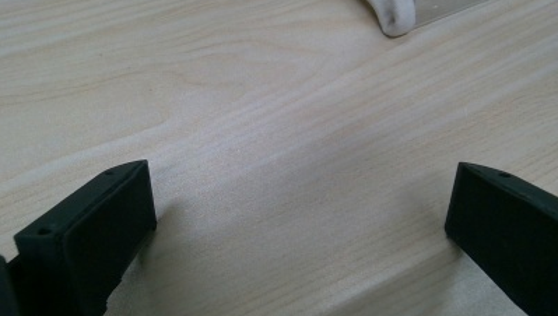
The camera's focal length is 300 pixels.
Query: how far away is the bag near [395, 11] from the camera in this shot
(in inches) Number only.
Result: 5.3
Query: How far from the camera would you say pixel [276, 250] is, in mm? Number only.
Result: 98
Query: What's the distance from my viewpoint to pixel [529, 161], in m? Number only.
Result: 0.112
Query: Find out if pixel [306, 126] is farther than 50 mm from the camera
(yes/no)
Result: yes
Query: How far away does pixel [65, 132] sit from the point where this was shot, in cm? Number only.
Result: 11.5
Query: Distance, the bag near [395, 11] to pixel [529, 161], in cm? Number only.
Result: 8.1
